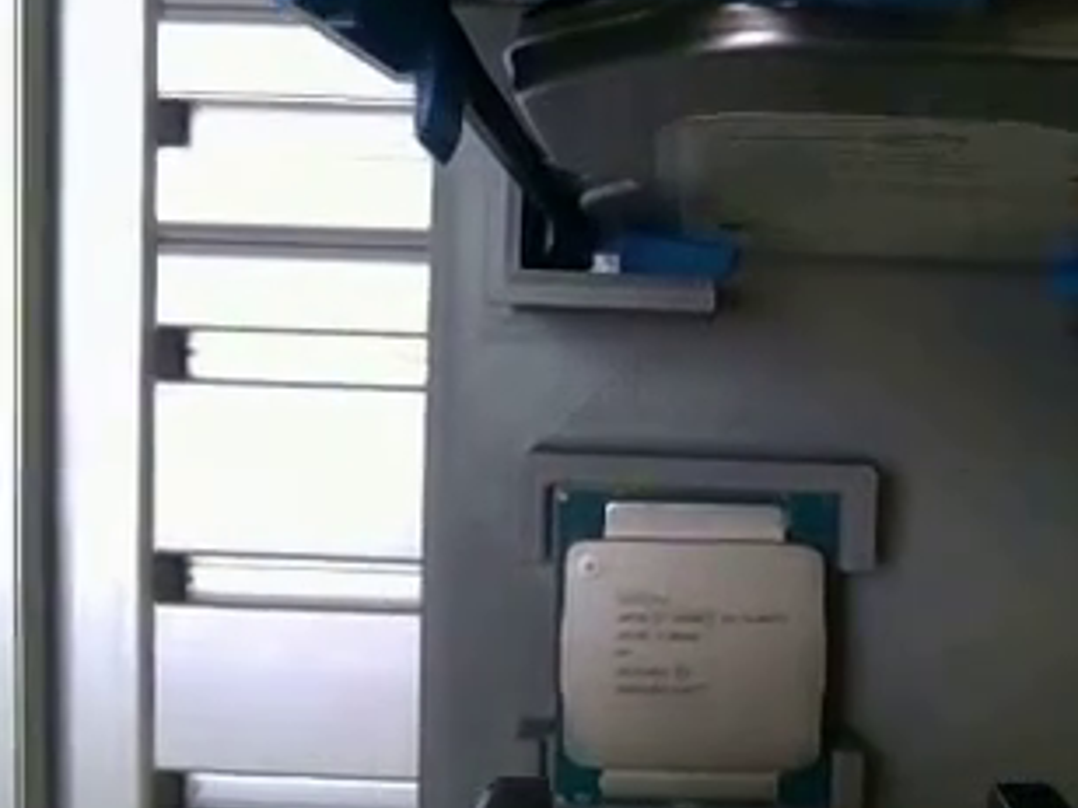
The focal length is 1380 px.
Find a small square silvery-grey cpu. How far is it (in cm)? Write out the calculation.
Position in the image: (687, 638)
Edges: (560, 653), (823, 660)
Size in the image = √((823 − 560)² + (660 − 653)²) = 263 px
Actual size ≈ 4.1 cm
Distance = focal length × actual size / size in the image = 1380 × 4.1 / 263 = 21.5 cm
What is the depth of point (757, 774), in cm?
21.7
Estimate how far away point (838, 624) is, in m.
0.229
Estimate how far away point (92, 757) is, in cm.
24.1
